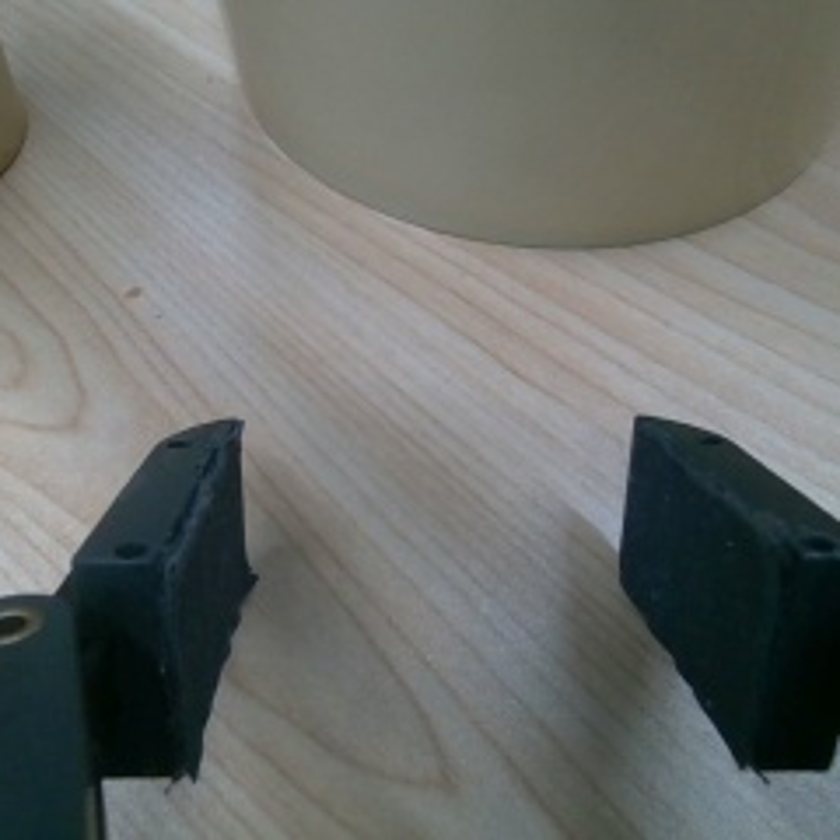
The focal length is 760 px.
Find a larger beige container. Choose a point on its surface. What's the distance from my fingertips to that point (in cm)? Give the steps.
Where the fingertips would meet: pixel (429, 463), depth ~ 11.2 cm
Larger beige container: pixel (523, 120), depth ~ 11.8 cm
Ahead = object depth - fingertip depth = 11.8 - 11.2 = 0.6 cm
Right of the fingertips ~ 1.5 cm
Down from the fingertips ~ -5.3 cm
Total distance = sqrt(ahead**2 + right**2 + down**2) = sqrt(0.6**2 + 1.5**2 + (-5.3)**2) = 5.5 cm
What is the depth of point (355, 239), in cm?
14.1
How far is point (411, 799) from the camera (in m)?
0.093
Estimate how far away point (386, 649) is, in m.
0.102
